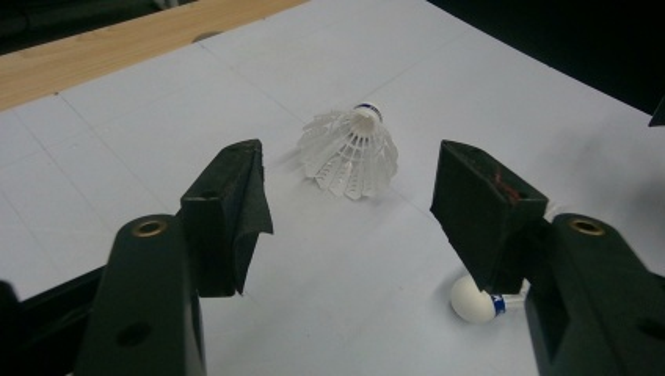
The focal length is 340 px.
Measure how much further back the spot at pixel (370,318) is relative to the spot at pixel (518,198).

0.111 m, approximately.

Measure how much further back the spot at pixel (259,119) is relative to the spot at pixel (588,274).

0.206 m, approximately.

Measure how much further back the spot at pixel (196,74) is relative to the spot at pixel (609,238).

0.218 m, approximately.

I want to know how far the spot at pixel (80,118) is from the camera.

About 0.240 m from the camera.

